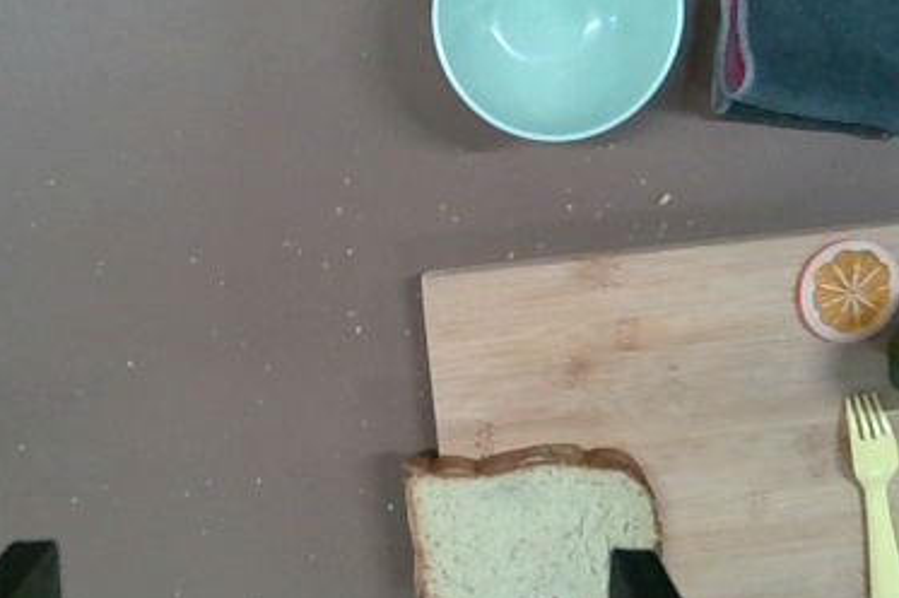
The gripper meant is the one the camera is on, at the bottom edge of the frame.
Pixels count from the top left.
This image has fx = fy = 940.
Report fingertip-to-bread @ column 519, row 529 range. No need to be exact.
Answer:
38 centimeters.
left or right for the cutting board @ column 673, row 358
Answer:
right
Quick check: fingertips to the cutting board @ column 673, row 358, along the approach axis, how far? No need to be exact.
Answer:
Approx. 35 centimeters.
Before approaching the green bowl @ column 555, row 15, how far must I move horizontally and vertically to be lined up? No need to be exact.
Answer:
Just 9 centimeters right and 13 centimeters up.
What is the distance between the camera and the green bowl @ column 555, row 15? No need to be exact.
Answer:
That's 48 centimeters.
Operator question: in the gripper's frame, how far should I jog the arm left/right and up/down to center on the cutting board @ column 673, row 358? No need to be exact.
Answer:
Move the gripper 16 centimeters right and 5 centimeters down.
